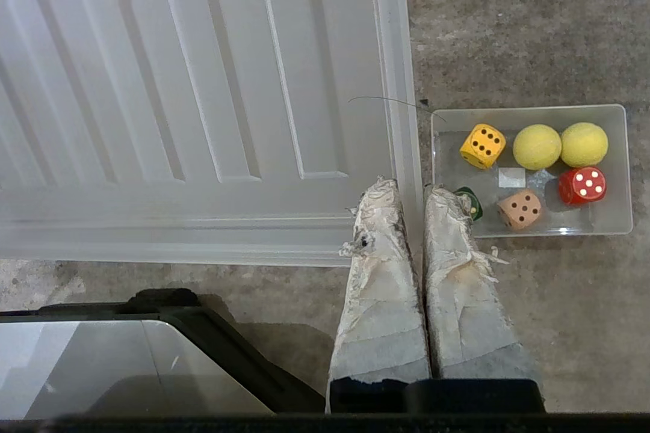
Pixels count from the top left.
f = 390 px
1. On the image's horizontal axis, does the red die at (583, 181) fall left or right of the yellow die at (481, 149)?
right
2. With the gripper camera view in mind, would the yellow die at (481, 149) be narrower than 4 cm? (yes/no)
no
